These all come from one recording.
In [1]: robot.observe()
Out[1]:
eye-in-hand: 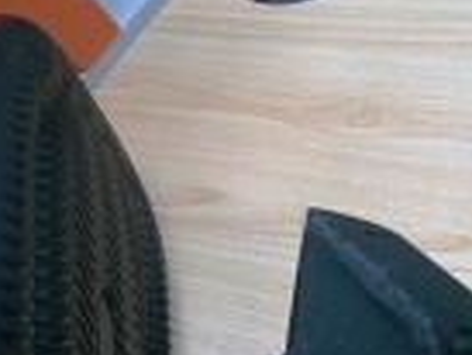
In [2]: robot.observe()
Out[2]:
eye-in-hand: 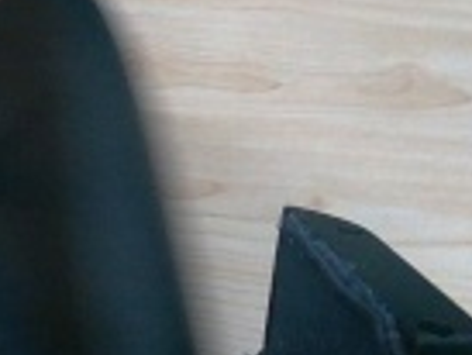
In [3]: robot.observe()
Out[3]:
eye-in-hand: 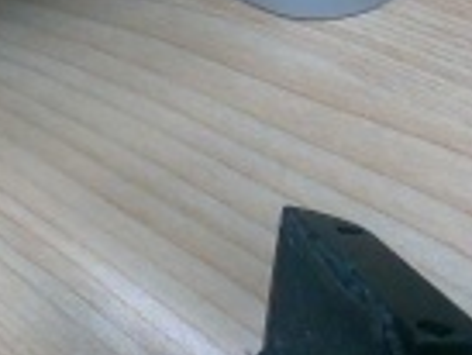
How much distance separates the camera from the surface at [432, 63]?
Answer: 17.5 cm
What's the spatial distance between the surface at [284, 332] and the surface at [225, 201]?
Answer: 5.6 cm
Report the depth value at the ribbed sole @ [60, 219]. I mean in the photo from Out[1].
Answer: 17.3 cm
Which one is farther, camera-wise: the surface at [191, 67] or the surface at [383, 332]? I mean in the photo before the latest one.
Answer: The surface at [191, 67]
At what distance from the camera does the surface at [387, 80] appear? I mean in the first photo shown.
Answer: 34.0 cm
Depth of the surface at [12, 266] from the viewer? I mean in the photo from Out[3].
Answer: 14.3 cm
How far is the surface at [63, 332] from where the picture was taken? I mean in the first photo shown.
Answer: 14.9 cm
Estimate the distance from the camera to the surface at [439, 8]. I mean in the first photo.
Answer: 37.9 cm
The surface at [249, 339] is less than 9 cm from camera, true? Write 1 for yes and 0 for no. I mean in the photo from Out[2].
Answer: 0
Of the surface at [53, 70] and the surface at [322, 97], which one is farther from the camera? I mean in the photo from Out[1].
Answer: The surface at [322, 97]
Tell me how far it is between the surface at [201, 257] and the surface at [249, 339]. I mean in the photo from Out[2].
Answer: 3.4 cm
